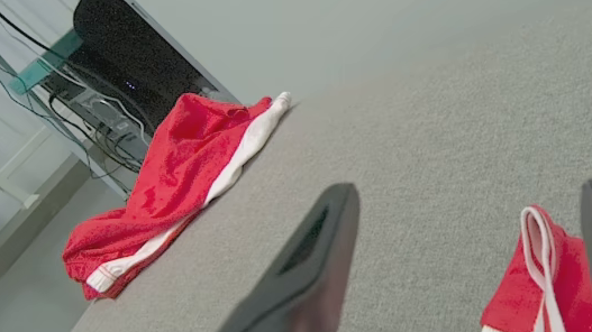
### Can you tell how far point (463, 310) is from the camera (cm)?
Somewhere near 24.0 cm.

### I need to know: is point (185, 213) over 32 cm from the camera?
Yes

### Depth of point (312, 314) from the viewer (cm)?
Around 8.6 cm.

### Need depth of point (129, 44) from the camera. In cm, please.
Its depth is about 153.9 cm.

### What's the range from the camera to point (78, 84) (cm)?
It's about 153.7 cm away.

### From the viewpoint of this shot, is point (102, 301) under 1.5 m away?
Yes

